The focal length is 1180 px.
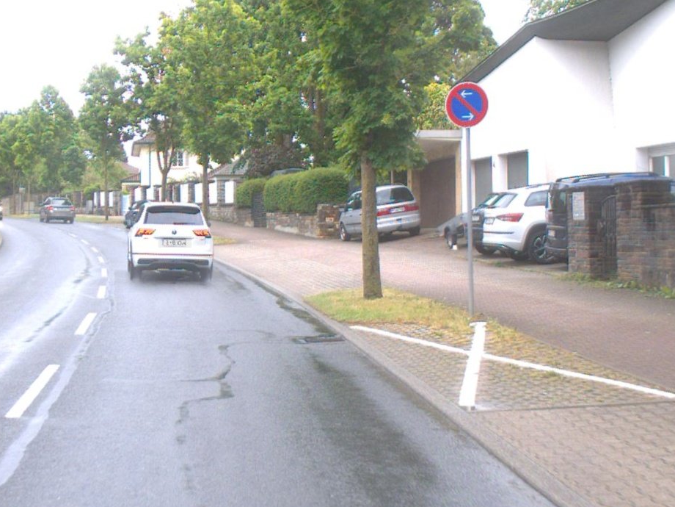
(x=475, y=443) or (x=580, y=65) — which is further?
(x=580, y=65)

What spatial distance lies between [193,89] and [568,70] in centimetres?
1600

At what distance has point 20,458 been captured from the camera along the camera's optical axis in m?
7.23

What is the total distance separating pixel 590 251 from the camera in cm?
2240

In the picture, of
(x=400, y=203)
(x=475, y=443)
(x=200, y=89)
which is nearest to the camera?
(x=475, y=443)

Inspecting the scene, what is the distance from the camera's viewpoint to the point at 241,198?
58.8 meters

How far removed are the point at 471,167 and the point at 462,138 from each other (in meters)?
0.94

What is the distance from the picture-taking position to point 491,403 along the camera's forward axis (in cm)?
941

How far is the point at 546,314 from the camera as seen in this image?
15599 millimetres

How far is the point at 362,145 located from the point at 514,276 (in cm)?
463

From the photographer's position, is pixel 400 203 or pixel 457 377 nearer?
pixel 457 377

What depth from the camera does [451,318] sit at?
15364 mm

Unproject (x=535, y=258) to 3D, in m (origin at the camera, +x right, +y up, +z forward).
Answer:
(4.38, -0.09, 26.84)

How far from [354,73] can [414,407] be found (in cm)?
1021

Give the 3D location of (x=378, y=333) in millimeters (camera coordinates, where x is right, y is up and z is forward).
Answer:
(485, -926, 14564)

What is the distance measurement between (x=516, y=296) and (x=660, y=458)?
441 inches

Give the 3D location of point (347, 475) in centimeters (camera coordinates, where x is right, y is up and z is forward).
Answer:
(5, -123, 699)

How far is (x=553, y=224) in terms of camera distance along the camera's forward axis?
25092 mm

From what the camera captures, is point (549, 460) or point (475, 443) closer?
point (549, 460)

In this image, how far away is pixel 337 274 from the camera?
2476cm

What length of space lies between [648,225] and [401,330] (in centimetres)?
686

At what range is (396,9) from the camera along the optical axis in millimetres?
17825

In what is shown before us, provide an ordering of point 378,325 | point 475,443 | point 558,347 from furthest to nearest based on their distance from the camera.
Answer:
1. point 378,325
2. point 558,347
3. point 475,443
